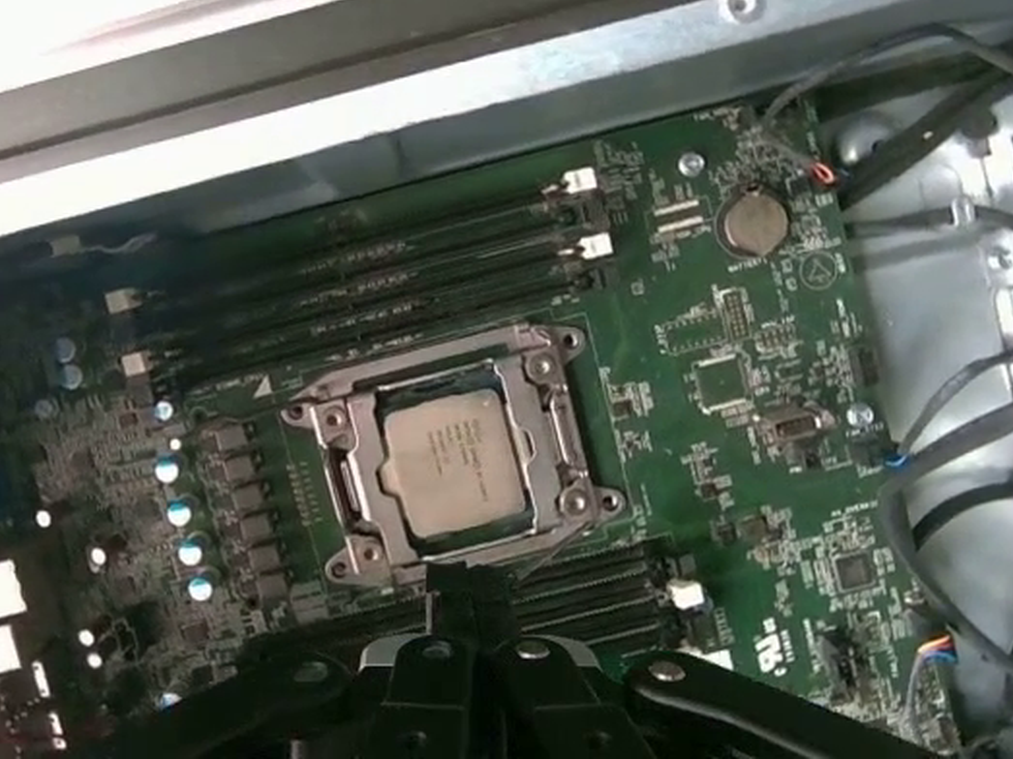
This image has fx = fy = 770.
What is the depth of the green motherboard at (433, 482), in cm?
26.2
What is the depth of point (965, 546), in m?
0.272
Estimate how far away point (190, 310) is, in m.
0.257
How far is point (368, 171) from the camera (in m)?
0.214
